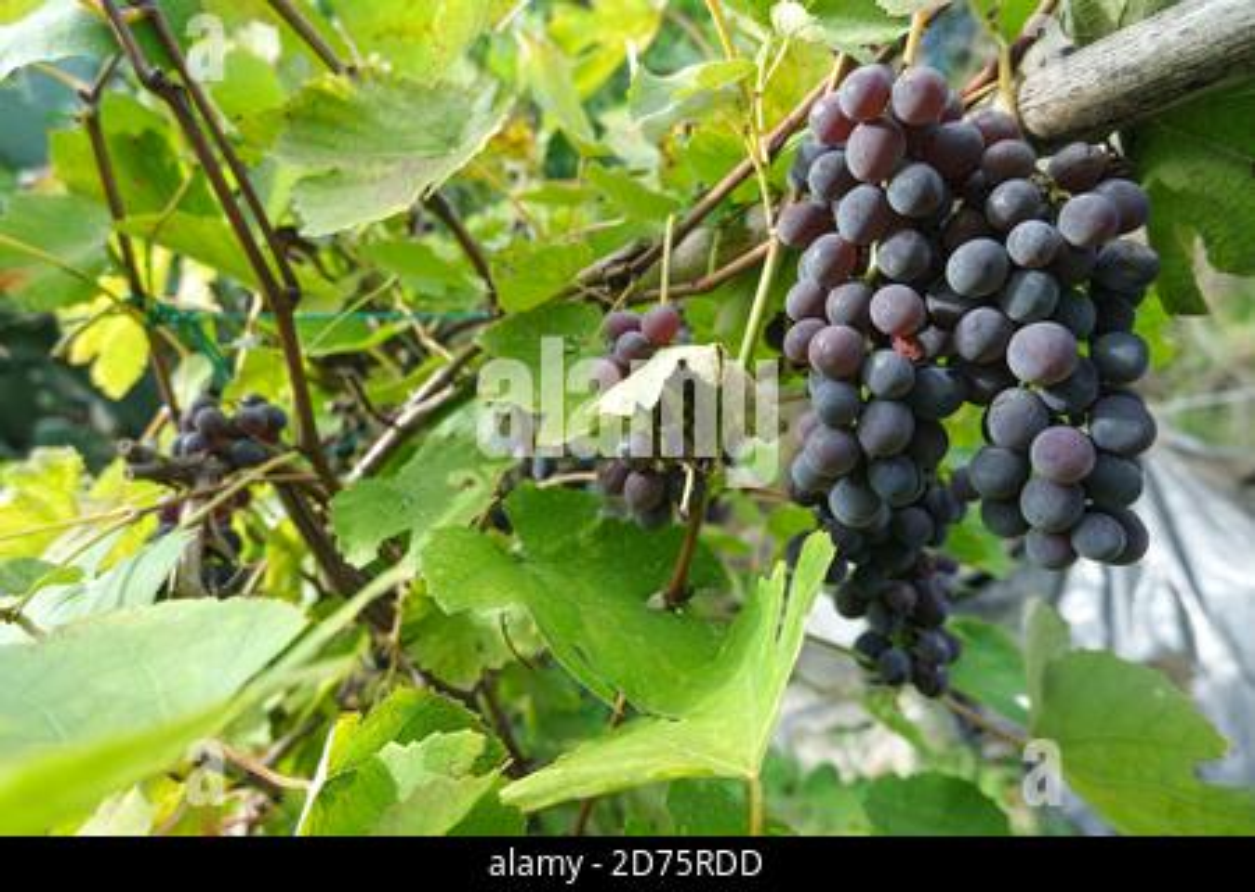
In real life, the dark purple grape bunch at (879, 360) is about 19.0 cm long.
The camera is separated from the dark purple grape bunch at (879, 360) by 46.6 cm.
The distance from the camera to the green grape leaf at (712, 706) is 44.8 cm.
